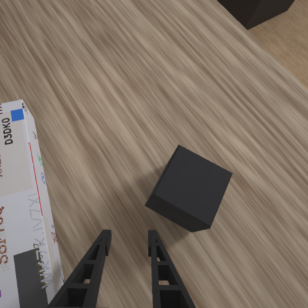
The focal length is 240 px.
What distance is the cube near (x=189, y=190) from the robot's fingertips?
5.4 centimetres
